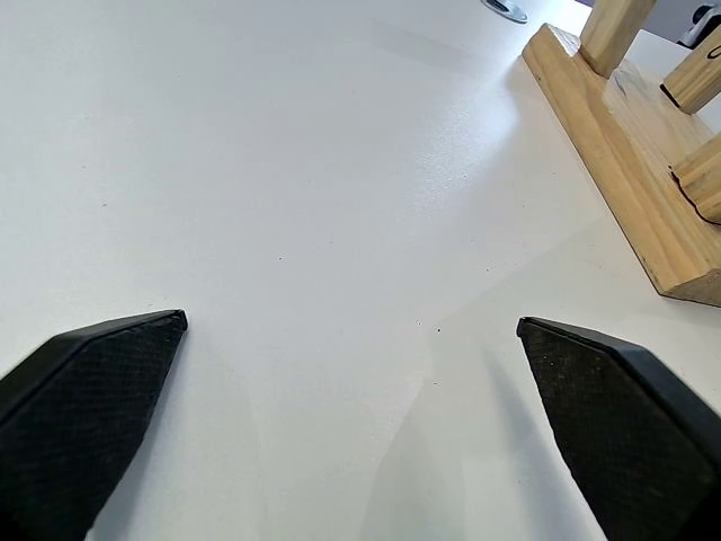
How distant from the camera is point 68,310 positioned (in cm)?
9.3

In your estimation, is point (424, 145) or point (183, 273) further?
point (424, 145)

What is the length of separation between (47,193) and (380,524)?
0.453 ft

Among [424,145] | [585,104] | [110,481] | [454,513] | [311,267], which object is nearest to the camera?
[110,481]

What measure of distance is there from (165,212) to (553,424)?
0.131 meters

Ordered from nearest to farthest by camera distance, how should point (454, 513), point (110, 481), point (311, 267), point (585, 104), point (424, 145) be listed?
point (110, 481) < point (454, 513) < point (311, 267) < point (424, 145) < point (585, 104)

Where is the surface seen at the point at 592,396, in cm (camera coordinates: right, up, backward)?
(4.7, -2.0, -6.9)

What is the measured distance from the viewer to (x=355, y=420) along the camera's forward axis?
9.8cm

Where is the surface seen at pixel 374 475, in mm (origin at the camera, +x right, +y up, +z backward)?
(4, -48, -93)

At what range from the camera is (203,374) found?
0.308 ft

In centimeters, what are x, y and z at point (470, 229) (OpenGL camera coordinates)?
(4.9, 3.0, -15.4)

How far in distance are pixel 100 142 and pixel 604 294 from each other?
217 millimetres

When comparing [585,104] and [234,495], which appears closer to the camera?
[234,495]

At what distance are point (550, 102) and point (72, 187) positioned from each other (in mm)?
291

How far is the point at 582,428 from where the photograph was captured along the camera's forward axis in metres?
0.071

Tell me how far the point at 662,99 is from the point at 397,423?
0.333 m

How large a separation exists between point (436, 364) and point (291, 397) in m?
0.049

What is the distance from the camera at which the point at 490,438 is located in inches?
4.22

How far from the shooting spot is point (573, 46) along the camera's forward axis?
0.819 feet

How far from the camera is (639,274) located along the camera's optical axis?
0.588 ft

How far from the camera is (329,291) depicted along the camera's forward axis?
0.116m

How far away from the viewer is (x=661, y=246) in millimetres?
173

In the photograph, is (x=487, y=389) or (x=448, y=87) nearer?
(x=487, y=389)
